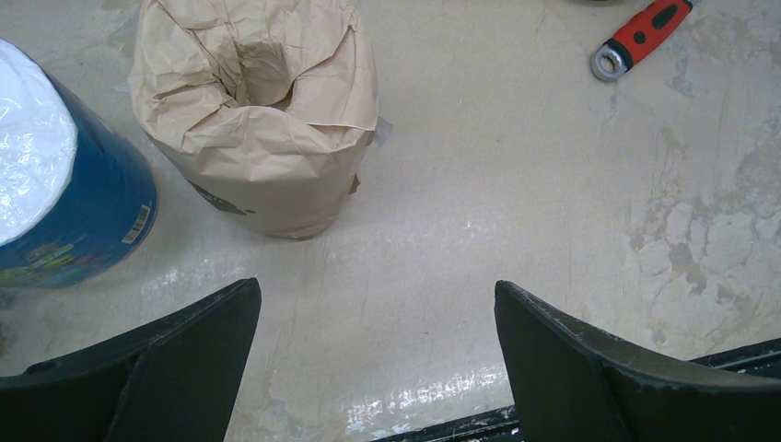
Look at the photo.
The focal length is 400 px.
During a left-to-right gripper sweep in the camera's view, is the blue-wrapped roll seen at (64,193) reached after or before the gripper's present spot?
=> before
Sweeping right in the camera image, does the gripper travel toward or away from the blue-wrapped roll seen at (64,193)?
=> away from
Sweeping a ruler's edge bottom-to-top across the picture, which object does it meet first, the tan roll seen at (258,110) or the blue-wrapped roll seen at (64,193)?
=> the blue-wrapped roll
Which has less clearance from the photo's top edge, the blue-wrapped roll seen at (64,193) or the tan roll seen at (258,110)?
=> the tan roll
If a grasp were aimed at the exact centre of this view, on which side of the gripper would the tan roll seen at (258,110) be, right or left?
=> left
